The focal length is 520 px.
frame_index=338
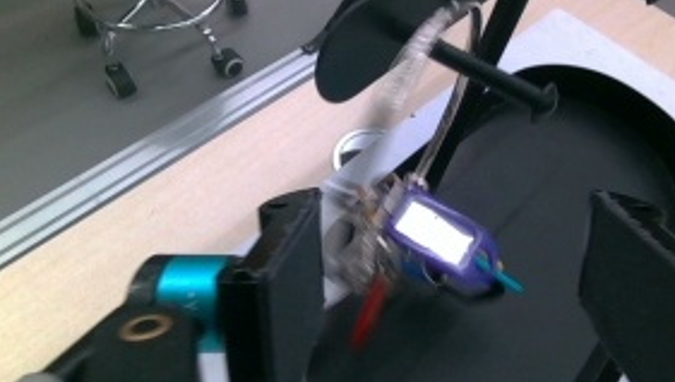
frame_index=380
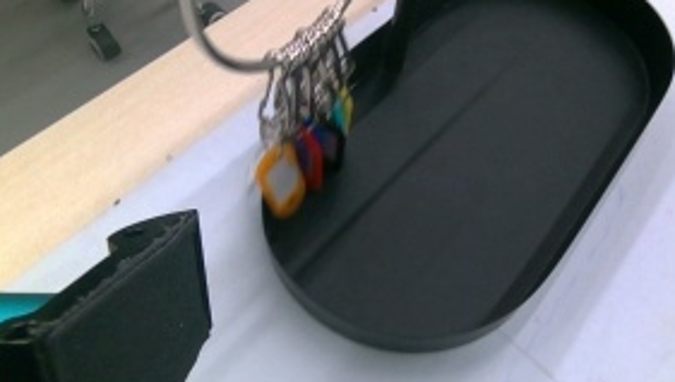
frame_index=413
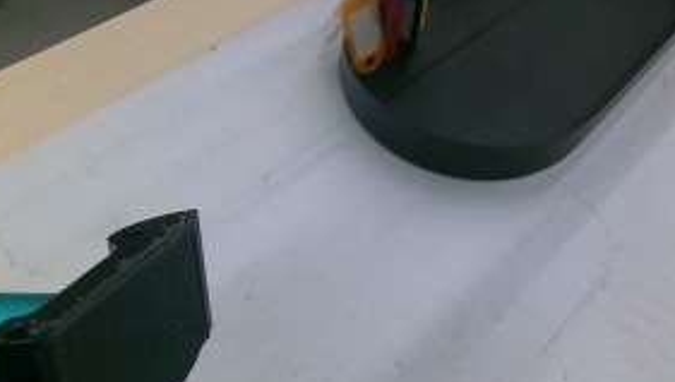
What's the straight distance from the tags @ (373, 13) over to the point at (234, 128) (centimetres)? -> approx. 9.4 cm
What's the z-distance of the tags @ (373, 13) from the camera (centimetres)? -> approx. 27.0 cm
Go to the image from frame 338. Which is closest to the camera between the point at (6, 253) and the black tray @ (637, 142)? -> the black tray @ (637, 142)
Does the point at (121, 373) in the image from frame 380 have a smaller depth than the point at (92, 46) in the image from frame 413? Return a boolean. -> true
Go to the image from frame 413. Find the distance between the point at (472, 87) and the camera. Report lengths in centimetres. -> approx. 29.4 cm
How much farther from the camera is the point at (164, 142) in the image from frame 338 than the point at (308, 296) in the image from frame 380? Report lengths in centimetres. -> 88.7 cm
